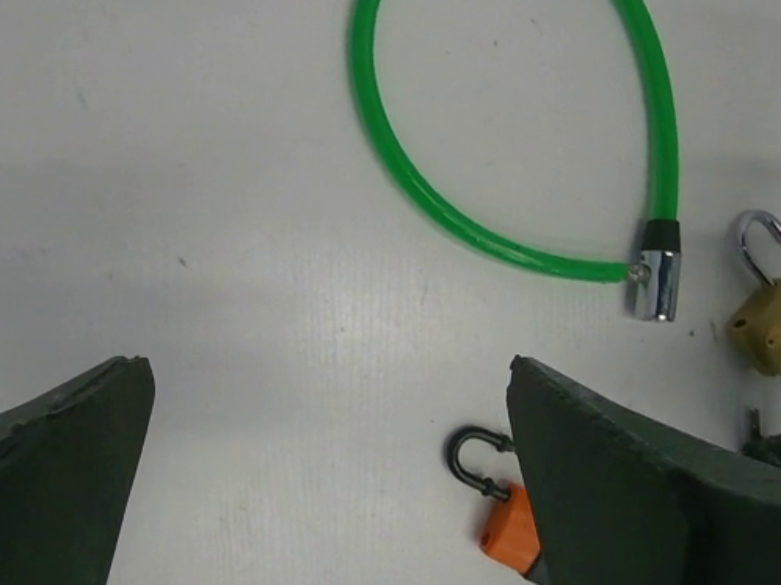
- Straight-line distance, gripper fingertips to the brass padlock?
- 34.3 centimetres
